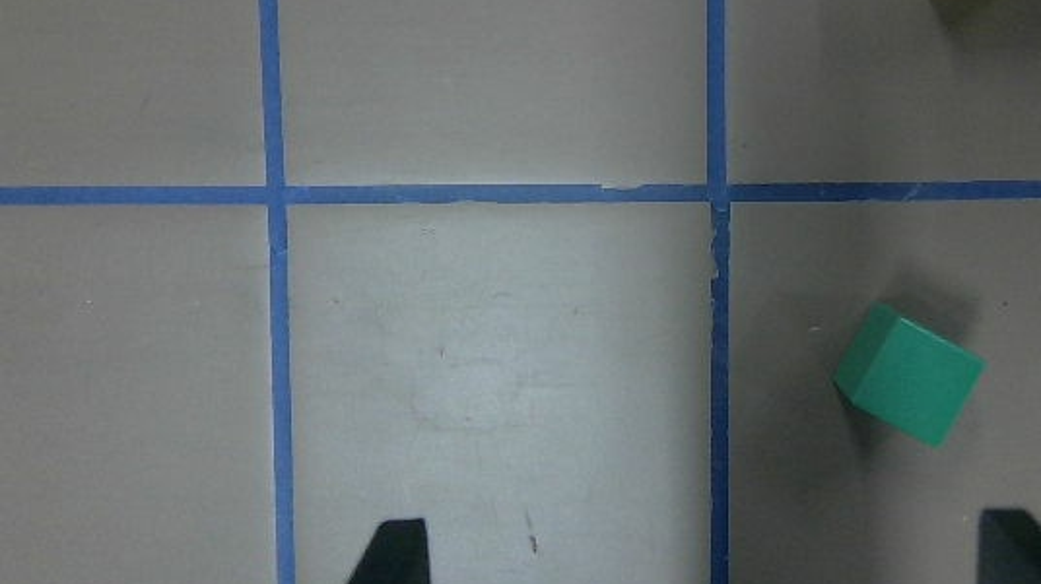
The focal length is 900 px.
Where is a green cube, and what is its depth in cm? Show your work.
Location: (904, 373)
Edges: (851, 344), (962, 407)
Span in the image = sqrt((962 - 851)^2 + (407 - 344)^2) = 128 px
True span: about 6.2 cm
Distance = focal length * true span / span in the image = 900 * 6.2 / 128 = 43.6 cm
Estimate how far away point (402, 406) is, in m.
0.494
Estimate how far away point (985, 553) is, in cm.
14.2
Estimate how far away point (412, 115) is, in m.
0.483
